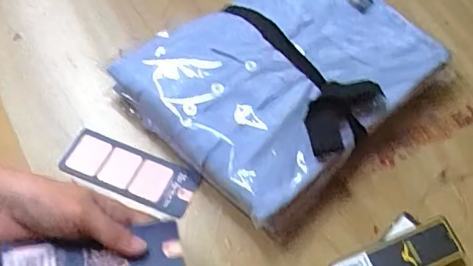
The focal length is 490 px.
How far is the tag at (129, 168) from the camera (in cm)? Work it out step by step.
Edges: (66, 151), (191, 200)
Physical size ≈ 12.1 cm
Size in the image = √((191 − 66)² + (200 − 151)²) = 134 px
Distance = focal length × physical size / size in the image = 490 × 12.1 / 134 = 44.2 cm
